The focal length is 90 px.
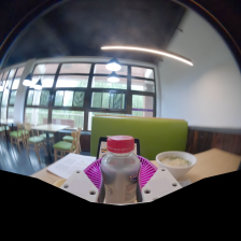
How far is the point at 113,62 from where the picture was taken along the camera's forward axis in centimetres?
155.5

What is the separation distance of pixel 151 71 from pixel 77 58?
2.622 meters

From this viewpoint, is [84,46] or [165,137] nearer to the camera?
[165,137]

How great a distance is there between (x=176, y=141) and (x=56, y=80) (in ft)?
11.953

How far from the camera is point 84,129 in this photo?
2704 mm

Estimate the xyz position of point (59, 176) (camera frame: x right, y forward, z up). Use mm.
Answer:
(-249, 261, -231)

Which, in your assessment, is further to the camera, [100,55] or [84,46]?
[100,55]

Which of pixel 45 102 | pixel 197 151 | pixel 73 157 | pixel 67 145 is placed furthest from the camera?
pixel 45 102

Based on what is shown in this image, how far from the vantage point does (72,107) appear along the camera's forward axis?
261.4cm

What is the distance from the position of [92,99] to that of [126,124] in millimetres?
2023

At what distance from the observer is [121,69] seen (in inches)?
109.84

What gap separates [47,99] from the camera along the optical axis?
7.843ft

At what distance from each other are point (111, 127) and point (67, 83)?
2.604m

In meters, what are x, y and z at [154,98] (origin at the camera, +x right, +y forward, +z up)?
(1.069, 2.839, 0.692)

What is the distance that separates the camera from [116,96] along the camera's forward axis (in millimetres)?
2775

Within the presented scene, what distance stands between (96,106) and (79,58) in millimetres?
1820

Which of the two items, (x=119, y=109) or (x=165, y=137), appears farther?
(x=119, y=109)

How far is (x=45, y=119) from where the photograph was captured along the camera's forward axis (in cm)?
239.0

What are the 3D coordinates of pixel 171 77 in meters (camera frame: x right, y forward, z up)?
(1.143, 1.738, 0.974)

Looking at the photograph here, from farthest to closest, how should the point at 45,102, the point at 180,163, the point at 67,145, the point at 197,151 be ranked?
the point at 45,102
the point at 67,145
the point at 197,151
the point at 180,163

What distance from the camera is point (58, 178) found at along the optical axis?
25.1cm

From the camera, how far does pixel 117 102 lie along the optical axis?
277.8cm

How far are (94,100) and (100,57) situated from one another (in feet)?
4.960
